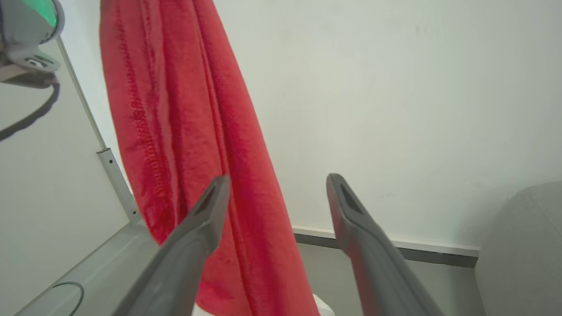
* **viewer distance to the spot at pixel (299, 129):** 24.5 inches
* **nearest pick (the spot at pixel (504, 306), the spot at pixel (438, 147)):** The spot at pixel (504, 306)
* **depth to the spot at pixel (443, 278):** 22.4 inches
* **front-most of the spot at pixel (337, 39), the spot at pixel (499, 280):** The spot at pixel (499, 280)
